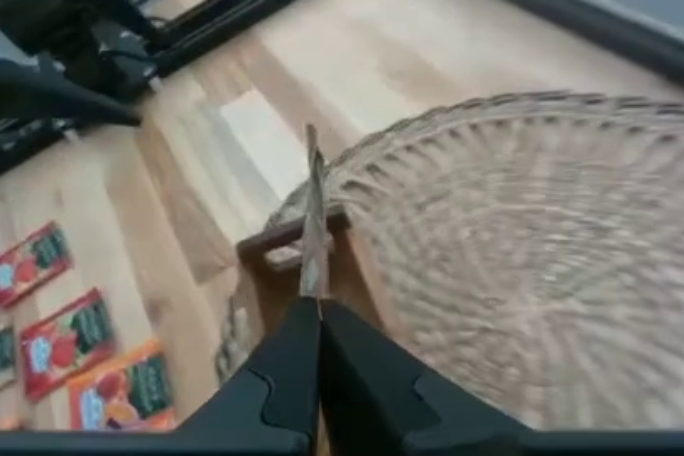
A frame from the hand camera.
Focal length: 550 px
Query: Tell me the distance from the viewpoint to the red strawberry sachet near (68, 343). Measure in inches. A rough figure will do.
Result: About 16 inches from the camera.
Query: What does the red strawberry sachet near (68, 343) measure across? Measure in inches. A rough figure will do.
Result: I'd estimate 3 inches.
